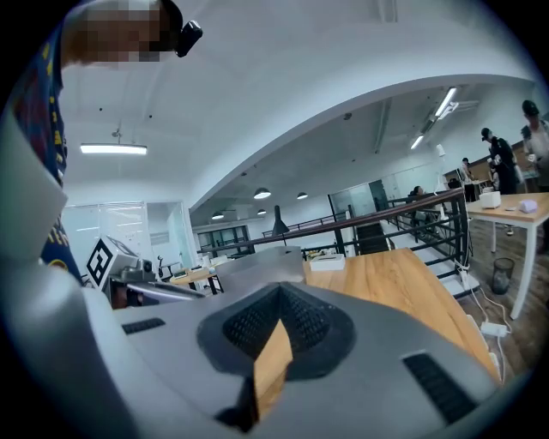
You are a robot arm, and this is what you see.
Guess how far point (192,138) is from the lens.
[1] 0.5 m
[2] 1.1 m
[3] 4.7 m
[4] 2.3 m
Answer:
[4] 2.3 m
Guess how far point (174,128) is from the lens.
[1] 13.7 m
[2] 1.8 m
[3] 7.0 m
[4] 3.6 m
Answer:
[2] 1.8 m
Guess how far point (382,245) is from the lens.
[1] 1.8 m
[2] 3.9 m
[3] 0.9 m
Answer:
[2] 3.9 m
Guess how far point (370,219) is from the lens.
[1] 1.0 m
[2] 0.5 m
[3] 0.3 m
Answer:
[1] 1.0 m
